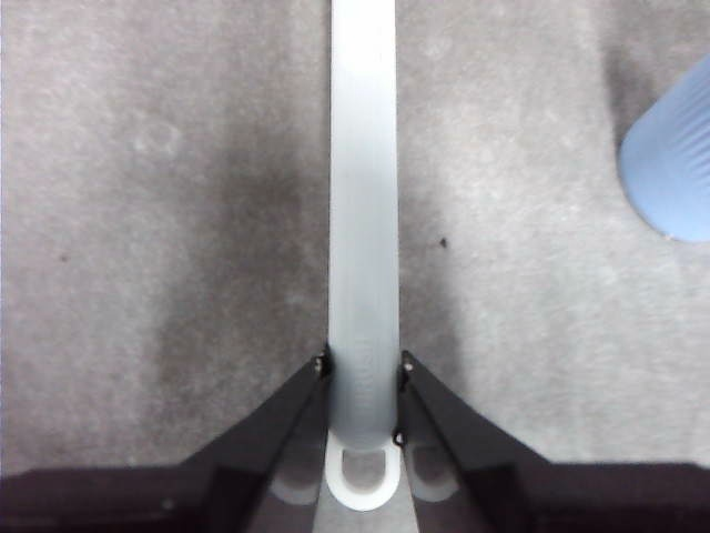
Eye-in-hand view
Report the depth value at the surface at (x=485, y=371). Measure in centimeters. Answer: 16.5 centimeters.
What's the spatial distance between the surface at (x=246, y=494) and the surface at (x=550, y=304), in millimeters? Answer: 137 millimeters.
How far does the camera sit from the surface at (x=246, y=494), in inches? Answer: 2.7 inches.
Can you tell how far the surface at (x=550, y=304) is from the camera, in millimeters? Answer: 178 millimeters.
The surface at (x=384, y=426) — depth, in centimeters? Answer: 12.0 centimeters.
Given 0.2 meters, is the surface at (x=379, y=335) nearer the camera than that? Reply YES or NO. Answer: YES.
